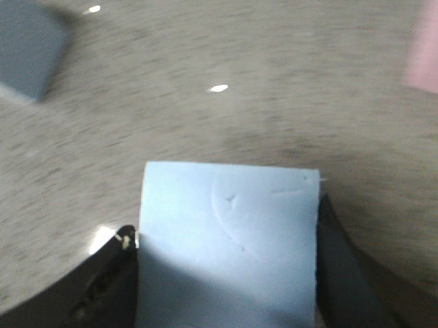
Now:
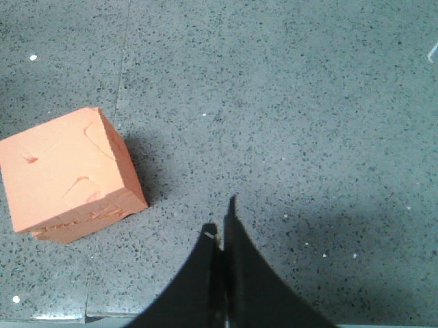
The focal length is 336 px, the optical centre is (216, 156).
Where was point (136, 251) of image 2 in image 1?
out of view
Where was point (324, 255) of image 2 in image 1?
out of view
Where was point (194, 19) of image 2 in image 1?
out of view
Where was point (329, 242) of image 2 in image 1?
out of view
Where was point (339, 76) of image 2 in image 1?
out of view
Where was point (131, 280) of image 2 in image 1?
out of view
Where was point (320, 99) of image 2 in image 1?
out of view
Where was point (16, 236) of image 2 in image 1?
out of view
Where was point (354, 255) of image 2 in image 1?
out of view
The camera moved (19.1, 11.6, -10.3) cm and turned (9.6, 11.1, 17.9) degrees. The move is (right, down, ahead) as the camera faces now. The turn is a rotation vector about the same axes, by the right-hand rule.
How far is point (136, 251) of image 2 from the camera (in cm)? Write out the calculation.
Match in image 1: out of view, so can't triangulate
Estimated depth ≈ 23.7 cm
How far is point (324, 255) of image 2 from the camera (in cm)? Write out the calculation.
Match in image 1: out of view, so can't triangulate
Estimated depth ≈ 23.1 cm
